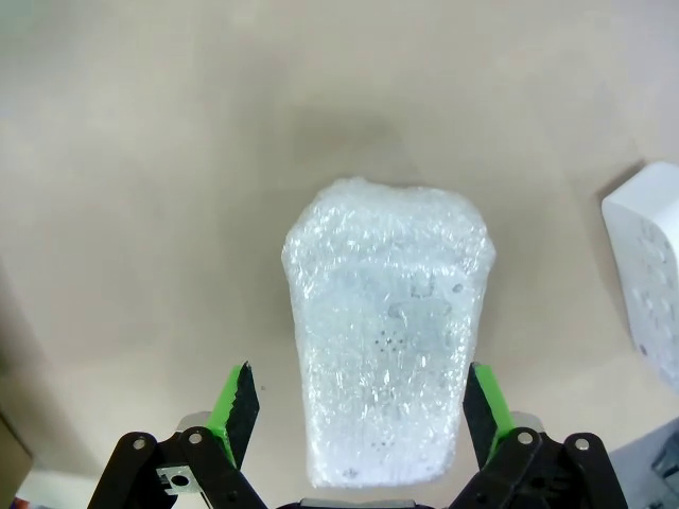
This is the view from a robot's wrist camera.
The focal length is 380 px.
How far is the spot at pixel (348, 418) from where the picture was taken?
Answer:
17.1 centimeters
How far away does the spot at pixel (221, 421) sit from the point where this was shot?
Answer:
10.8 centimeters
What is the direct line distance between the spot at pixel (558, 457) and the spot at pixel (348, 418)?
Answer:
10.3 centimeters
